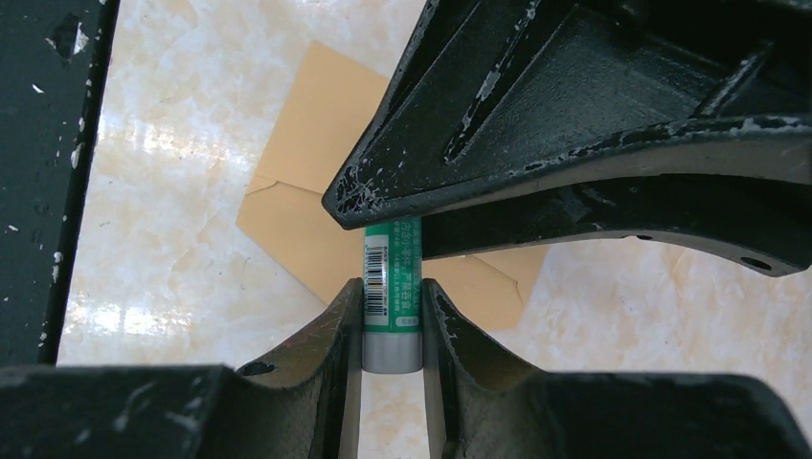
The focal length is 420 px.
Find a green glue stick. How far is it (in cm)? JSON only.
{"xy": [393, 243], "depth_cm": 12.8}
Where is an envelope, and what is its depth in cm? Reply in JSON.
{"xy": [336, 91], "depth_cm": 27.3}
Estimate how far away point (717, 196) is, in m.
0.118
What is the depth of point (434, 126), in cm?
10.0
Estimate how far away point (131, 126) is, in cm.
24.0
